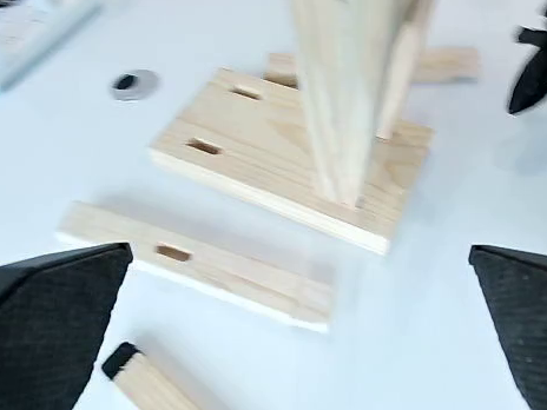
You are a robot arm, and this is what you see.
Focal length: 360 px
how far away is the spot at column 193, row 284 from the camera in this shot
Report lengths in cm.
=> 27.6 centimetres.
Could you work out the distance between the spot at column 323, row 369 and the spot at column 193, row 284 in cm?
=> 11.6 centimetres.
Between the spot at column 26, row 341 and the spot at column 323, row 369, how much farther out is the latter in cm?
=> 18.0 centimetres.
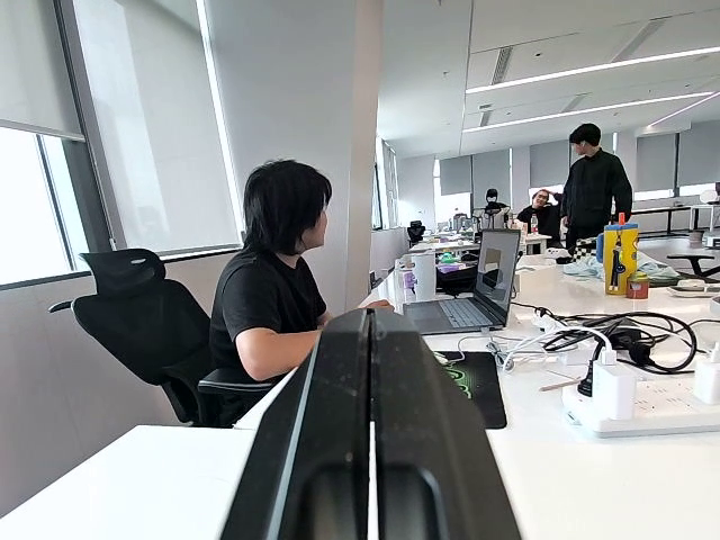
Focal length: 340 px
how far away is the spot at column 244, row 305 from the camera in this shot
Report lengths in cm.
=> 81.9 centimetres.
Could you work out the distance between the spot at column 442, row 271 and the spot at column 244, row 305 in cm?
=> 74.1 centimetres.
